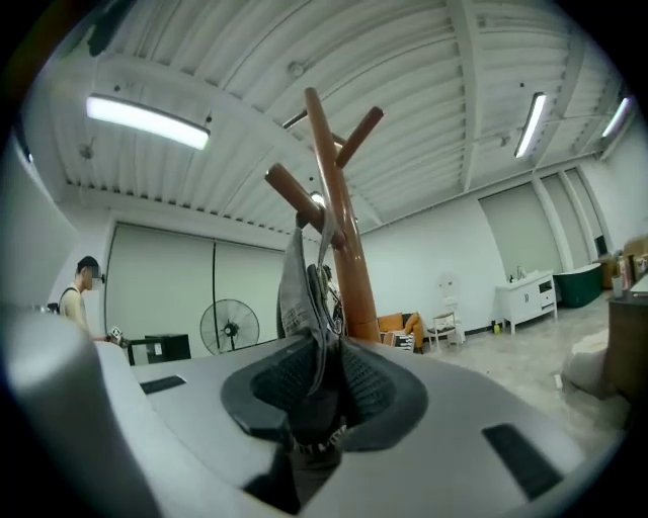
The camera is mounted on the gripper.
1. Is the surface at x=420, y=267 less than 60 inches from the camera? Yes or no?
No
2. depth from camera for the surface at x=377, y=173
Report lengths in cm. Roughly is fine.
It's about 271 centimetres away.
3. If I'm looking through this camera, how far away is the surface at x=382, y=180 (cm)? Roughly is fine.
I'd estimate 292 centimetres.
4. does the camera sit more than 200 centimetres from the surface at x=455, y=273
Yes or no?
Yes
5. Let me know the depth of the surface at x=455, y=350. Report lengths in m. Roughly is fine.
Its depth is about 2.49 metres.
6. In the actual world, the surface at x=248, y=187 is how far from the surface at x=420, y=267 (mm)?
Around 4539 millimetres, point to point.
